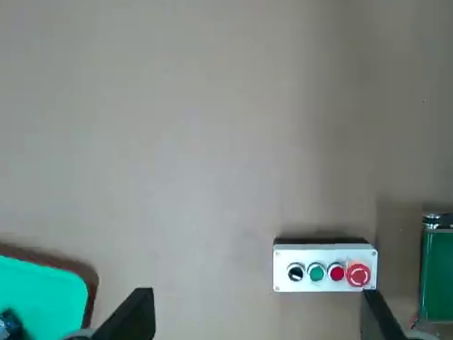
Q1. How far should you strafe to line up with the red button at x=359, y=275, in m? Answer in JSON. Count left as positive.
A1. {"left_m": -0.129}

Q2. how far ahead of the gripper tips is the green button at x=316, y=270 along its axis
Give it in m. Answer in JSON.
A2. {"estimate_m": 0.394}

Q3. Is the red button at x=359, y=275 still farther away than 0.9 meters along the line the tool tip is pointing? Answer in JSON.
A3. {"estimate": false}

Q4. Which way must you shift to be aligned with the white control box at x=336, y=267: left or right? Answer in JSON.
A4. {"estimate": "right"}

Q5. Given the gripper's current pointing direction, how far ahead of the fingertips is the white control box at x=336, y=267, in m? Answer in JSON.
A5. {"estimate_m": 0.395}

Q6. left shift needed to align gripper with the green button at x=316, y=270? Answer in JSON.
A6. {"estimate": false}

